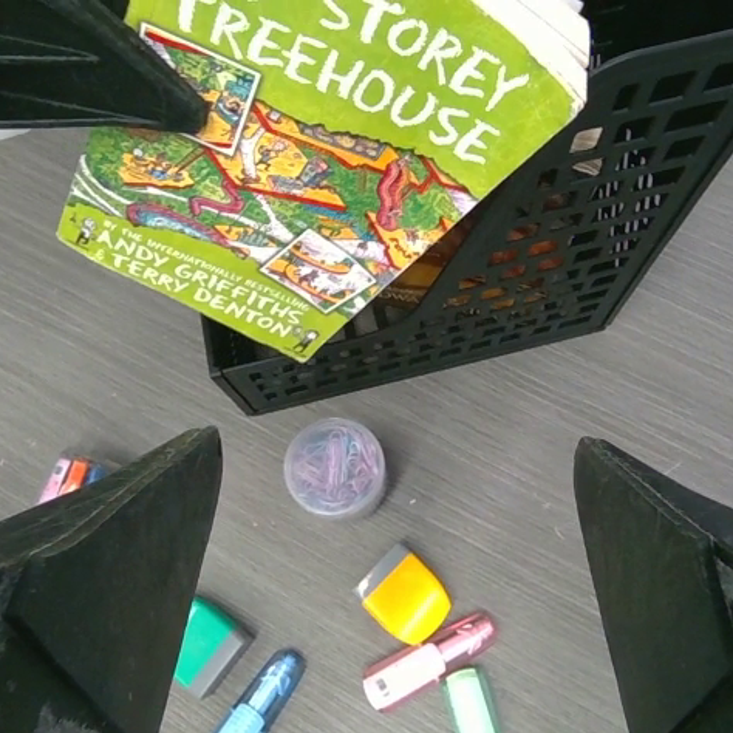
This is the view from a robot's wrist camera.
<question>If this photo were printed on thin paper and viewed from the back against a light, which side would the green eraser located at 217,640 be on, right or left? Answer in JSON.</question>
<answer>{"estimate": "right"}</answer>
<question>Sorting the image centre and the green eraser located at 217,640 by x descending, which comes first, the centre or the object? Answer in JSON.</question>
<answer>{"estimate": "the centre"}</answer>
